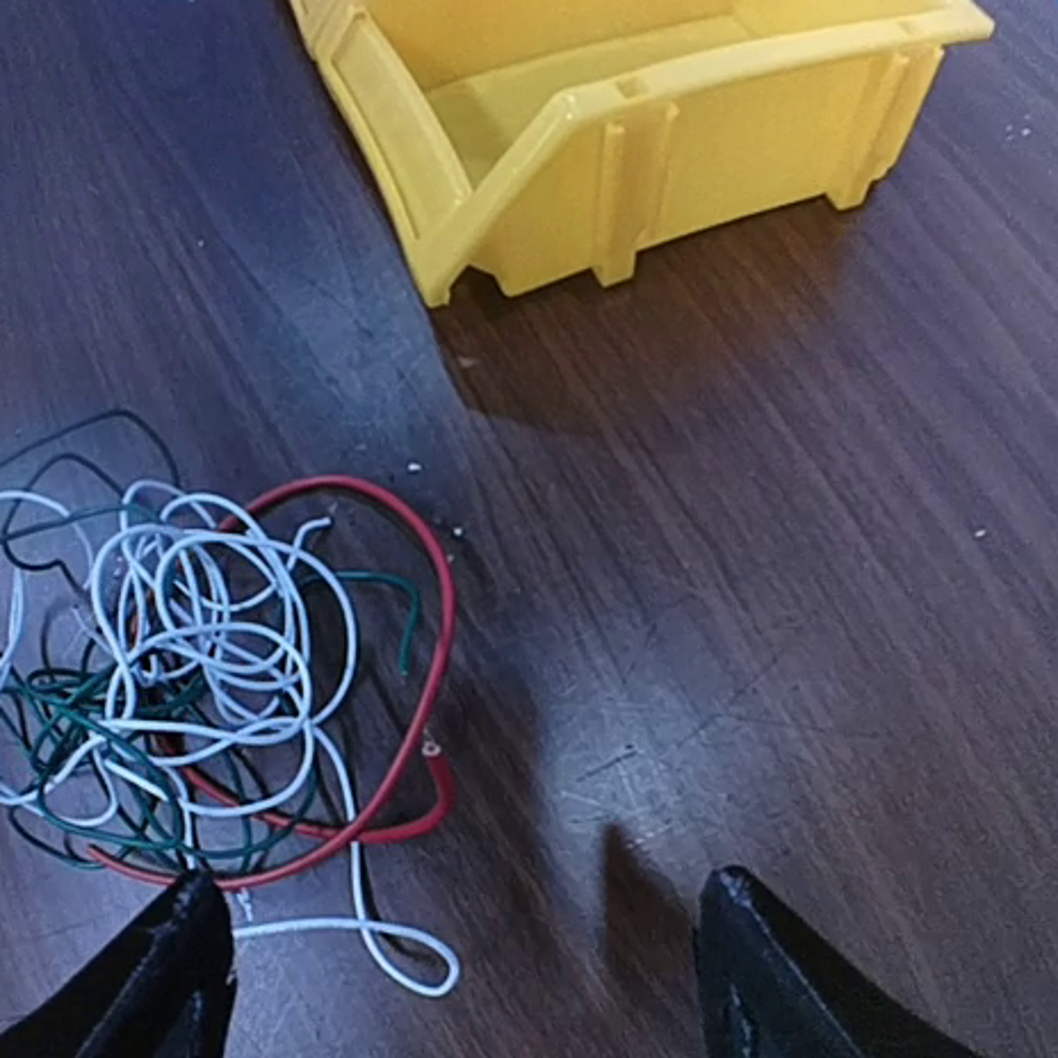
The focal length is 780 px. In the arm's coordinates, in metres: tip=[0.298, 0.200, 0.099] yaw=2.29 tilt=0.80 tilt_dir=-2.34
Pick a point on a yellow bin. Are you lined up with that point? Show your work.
Yellow bin: pixel (555, 117)
Going straight down, the gripper lands at: (494, 869)
Error right in the picture ≈ 0.022 m
Error up in the picture ≈ 0.150 m
Picture right, in the arm's axes = (cos(yaw), sin(yaw)) = (cos(2.29), sin(2.29)) = (-0.659, 0.752)
Picture up, in the arm's axes = (-sin(yaw), cos(yaw)) = (-0.752, -0.659)
Move = error right · picture right + error up · picture up = 0.022 · (-0.659, 0.752) + 0.150 · (-0.752, -0.659) = (-0.127, -0.082) m
Target = tip + move = (0.298, 0.200) + (-0.127, -0.082) = (0.171, 0.118) m
Length of the move = √((-0.127)² + (-0.082)²) = 0.151 m
Lined up (within 0.02 m)? 0.151 ≥ 0.02, so no
